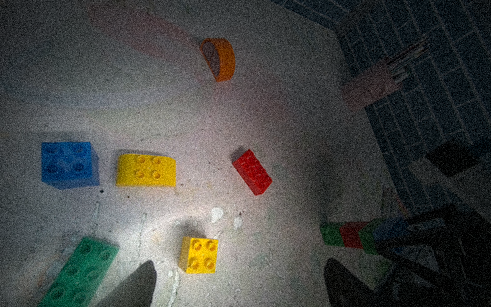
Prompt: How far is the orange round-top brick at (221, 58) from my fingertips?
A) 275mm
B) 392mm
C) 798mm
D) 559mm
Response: A

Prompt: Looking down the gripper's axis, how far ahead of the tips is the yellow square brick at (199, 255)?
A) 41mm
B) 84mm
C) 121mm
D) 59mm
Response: D

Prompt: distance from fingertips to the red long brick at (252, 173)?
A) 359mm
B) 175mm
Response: B

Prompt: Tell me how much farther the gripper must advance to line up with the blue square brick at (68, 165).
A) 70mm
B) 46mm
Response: A

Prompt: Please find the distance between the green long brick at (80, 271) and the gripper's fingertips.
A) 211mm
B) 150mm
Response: B

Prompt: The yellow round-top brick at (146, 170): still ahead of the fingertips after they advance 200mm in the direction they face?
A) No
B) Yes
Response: A

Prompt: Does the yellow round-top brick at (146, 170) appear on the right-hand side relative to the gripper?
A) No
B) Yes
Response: A

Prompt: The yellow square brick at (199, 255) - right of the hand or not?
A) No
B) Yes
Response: A

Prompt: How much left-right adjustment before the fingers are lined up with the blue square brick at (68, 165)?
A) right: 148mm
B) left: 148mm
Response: B

